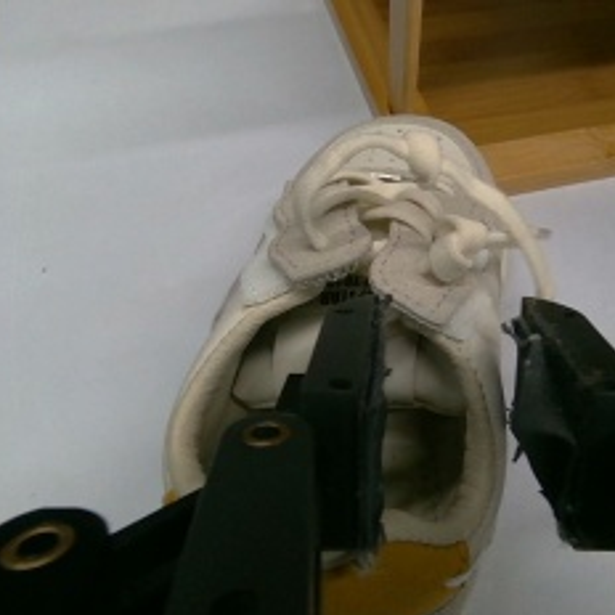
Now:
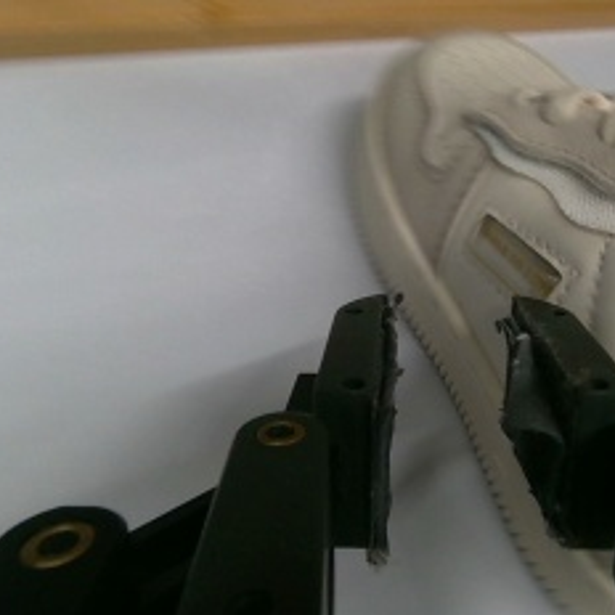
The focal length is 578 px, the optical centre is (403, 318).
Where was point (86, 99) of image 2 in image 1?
[530, 223]
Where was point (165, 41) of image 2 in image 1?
[576, 174]
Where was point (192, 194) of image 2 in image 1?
out of view
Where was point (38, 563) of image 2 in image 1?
on the gripper
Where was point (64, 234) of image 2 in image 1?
hidden
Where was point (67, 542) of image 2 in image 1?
on the gripper
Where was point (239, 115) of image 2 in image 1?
out of view
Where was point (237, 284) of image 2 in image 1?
out of view
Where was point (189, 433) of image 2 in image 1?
out of view
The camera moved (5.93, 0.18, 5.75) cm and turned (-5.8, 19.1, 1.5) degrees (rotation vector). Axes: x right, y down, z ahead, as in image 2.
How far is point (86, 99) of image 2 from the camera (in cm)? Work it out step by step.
Match in image 1: (530, 223)
Lens distortion: small
Without the rotation = (530, 223) rotated by (5.8, -19.1, -1.5) degrees = (332, 162)
Shift in x = 332 − 86 = 246 px
Pixels from centre = 332 − 403 = -71 px
Depth = (focal length × move right − pixels from centre × move ahead) / shift = (578 × 5.93 − (-71) × 5.75) / 246 = (3427.54 − (-408.25)) / 246 = 3835.79 / 246 = 15.6 cm
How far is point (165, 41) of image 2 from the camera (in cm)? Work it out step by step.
Match in image 1: (576, 174)
Lens distortion: small
Without the rotation = (576, 174) rotated by (5.8, -19.1, -1.5) degrees = (376, 115)
Shift in x = 376 − 165 = 211 px
Pixels from centre = 376 − 403 = -27 px
Depth = (focal length × move right − pixels from centre × move ahead) / shift = (578 × 5.93 − (-27) × 5.75) / 211 = (3427.54 − (-155.25)) / 211 = 3582.79 / 211 = 17.0 cm
